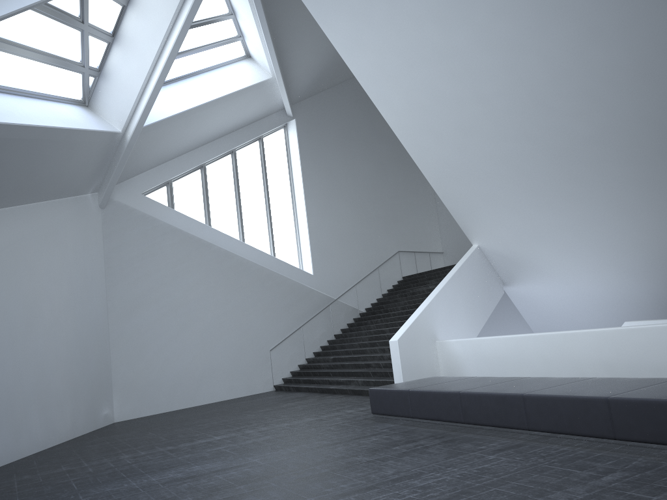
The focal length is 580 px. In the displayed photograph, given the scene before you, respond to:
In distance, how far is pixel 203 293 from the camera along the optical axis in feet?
56.5

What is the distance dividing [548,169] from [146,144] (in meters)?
10.2

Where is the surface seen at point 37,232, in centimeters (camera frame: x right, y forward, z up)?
(-617, 1203, 36)

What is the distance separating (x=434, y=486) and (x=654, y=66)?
7.17m

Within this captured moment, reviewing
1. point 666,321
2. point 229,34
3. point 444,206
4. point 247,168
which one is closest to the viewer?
point 666,321

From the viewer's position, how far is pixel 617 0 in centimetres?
824

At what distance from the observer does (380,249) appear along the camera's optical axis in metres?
23.6

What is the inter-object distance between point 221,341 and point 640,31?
43.6ft

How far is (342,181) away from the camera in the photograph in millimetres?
22696

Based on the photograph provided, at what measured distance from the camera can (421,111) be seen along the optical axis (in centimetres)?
1339

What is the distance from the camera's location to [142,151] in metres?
15.6

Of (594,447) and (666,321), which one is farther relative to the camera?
(666,321)

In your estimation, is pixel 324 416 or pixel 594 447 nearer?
pixel 594 447

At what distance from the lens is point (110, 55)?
13.1 m

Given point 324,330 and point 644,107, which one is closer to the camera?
point 644,107

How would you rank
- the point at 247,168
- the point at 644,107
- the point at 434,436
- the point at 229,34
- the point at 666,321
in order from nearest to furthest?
the point at 434,436 → the point at 644,107 → the point at 666,321 → the point at 229,34 → the point at 247,168

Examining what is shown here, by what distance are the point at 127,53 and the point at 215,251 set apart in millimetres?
6657

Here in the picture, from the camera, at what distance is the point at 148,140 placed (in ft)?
50.5

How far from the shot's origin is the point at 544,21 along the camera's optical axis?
928cm

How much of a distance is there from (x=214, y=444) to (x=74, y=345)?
537cm

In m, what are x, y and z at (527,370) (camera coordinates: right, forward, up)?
(3.97, 11.78, -2.46)

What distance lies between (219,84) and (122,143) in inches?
158

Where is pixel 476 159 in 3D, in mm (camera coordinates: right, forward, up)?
(3407, 13764, 2165)
